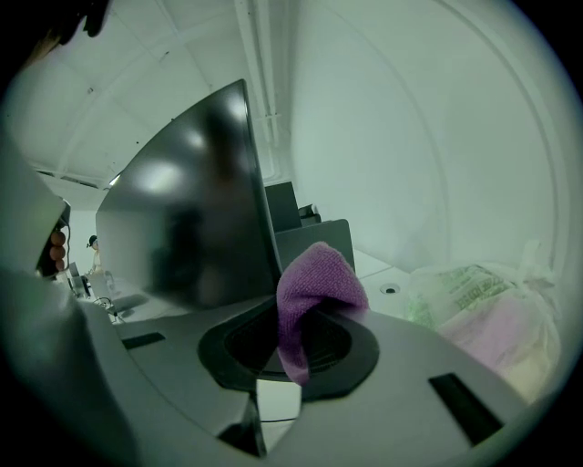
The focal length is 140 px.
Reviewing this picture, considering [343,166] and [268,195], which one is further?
[343,166]

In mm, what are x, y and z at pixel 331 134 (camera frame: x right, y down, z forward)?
(326, -751, 957)

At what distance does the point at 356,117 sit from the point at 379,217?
0.565 meters

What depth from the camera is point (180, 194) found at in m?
0.120

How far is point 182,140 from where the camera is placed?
11.6cm

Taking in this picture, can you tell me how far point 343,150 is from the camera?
0.858 m

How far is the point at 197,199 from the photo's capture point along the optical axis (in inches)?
4.75

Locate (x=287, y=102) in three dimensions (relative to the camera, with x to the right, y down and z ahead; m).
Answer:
(-0.059, -2.375, 2.069)

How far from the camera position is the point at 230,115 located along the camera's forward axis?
0.114 metres

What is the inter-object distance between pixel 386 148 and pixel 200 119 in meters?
0.675

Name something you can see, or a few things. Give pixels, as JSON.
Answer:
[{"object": "purple cloth", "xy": [314, 290]}]

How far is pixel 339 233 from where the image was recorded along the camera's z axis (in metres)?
0.481

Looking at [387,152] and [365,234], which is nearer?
[387,152]

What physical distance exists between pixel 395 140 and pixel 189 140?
66.0cm

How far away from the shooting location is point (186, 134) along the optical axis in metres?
0.116

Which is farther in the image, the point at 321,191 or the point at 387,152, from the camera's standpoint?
the point at 321,191

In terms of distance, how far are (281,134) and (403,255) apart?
3419 mm

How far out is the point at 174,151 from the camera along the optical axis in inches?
4.73
